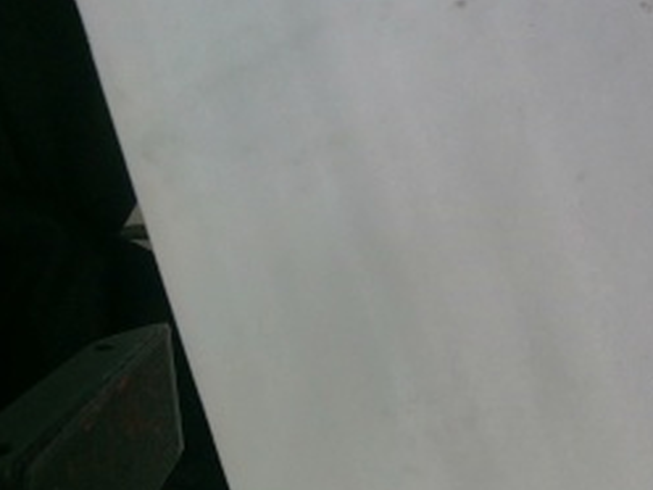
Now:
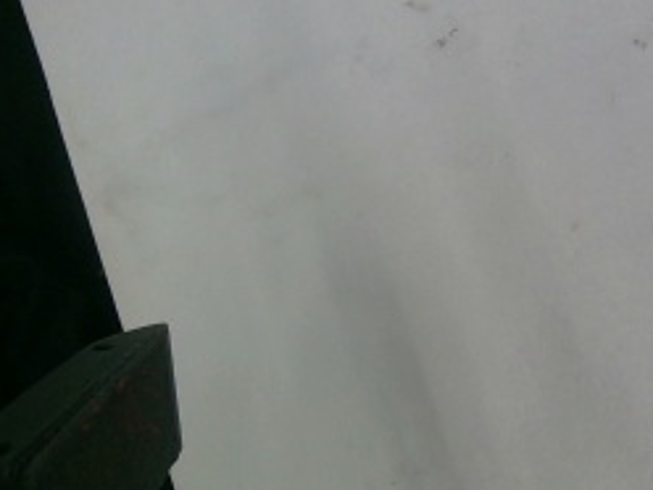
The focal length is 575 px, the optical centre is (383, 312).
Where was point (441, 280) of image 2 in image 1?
[455, 226]
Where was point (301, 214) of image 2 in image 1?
[327, 163]
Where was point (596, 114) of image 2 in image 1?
[603, 73]
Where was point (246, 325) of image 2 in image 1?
[274, 266]
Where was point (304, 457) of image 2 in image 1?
[326, 387]
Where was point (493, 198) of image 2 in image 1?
[506, 150]
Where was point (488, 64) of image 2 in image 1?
[504, 24]
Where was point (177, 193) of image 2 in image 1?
[211, 142]
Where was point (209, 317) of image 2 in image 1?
[240, 258]
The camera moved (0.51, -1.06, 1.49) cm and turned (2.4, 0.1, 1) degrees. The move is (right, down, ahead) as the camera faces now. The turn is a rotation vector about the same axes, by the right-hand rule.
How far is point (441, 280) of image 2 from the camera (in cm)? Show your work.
Same point in image 1: (455, 226)
Lens distortion: small
Corrected for the turn = (455, 226) rotated by (-2.4, -0.1, -1) degrees = (452, 249)
Parallax in y = 249 - 280 = -31 px
Pixels from centre = 249 - 312 = -63 px
Depth = (focal length × move down - pixels from centre × move ahead) / parallax = (575 × (-1.06) - (-63) × 1.49) / (-31) = (-609.5 - (-93.87)) / (-31) = -515.63 / (-31) = 16.6 cm
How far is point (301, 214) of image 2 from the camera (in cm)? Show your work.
Same point in image 1: (327, 163)
Lens distortion: small
Corrected for the turn = (327, 163) rotated by (-2.4, -0.1, -1) degrees = (324, 189)
Parallax in y = 189 - 214 = -25 px
Pixels from centre = 189 - 312 = -123 px
Depth = (focal length × move down - pixels from centre × move ahead) / parallax = (575 × (-1.06) - (-123) × 1.49) / (-25) = (-609.5 - (-183.27)) / (-25) = -426.23 / (-25) = 17.0 cm
